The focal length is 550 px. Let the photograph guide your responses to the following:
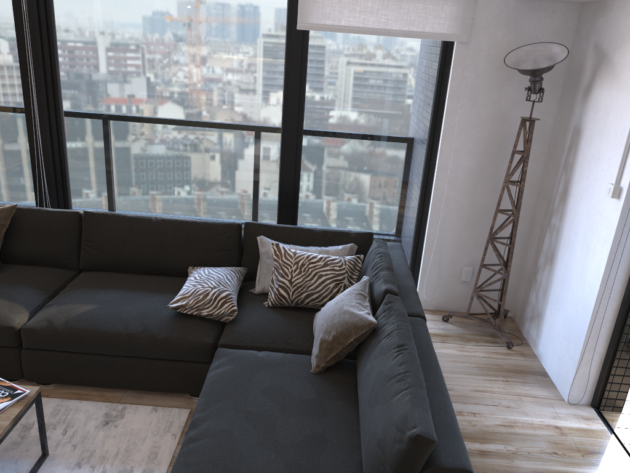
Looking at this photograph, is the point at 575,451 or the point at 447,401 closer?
the point at 447,401

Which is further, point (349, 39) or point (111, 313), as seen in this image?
point (349, 39)

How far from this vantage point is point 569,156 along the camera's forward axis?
3.17 m

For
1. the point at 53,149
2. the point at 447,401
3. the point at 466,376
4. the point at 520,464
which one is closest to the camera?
the point at 447,401

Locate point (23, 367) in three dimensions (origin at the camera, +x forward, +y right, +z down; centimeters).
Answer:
(272, -146, 61)

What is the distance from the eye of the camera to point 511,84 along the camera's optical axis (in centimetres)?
334

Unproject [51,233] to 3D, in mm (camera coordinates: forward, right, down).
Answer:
(3243, -1567, -66)

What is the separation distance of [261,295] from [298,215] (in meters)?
0.88

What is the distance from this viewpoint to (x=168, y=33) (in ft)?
11.1

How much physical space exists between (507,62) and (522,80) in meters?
0.35

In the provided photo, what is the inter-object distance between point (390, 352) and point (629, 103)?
168cm

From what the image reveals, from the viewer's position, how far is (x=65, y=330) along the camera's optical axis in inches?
105

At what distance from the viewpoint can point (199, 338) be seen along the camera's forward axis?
2666mm

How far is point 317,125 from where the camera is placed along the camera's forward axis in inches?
140

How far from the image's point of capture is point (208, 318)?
283cm

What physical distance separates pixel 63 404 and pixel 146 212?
1.52 metres

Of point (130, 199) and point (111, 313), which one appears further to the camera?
point (130, 199)

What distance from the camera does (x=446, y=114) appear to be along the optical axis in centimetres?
341

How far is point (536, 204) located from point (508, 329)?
86 centimetres

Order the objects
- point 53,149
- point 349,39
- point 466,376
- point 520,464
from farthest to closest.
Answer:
point 53,149, point 349,39, point 466,376, point 520,464

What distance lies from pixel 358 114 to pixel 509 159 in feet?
3.31

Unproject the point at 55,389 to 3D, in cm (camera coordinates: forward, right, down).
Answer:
(277, -132, 73)

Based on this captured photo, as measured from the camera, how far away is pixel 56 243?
325cm
